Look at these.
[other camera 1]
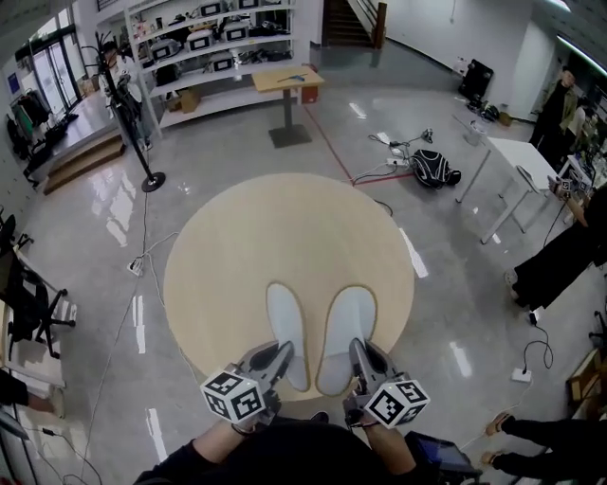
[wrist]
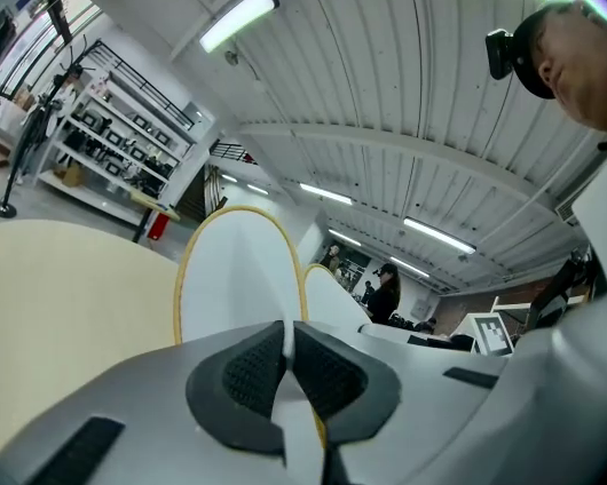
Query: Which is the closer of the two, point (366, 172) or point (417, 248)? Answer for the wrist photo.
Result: I'd say point (366, 172).
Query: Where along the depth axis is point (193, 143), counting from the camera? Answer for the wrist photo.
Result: About 2.62 m.
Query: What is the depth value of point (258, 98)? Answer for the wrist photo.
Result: About 2.26 m from the camera.
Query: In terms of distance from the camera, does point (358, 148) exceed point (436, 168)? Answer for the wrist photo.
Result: Yes
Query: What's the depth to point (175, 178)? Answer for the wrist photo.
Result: Estimated at 2.66 m.
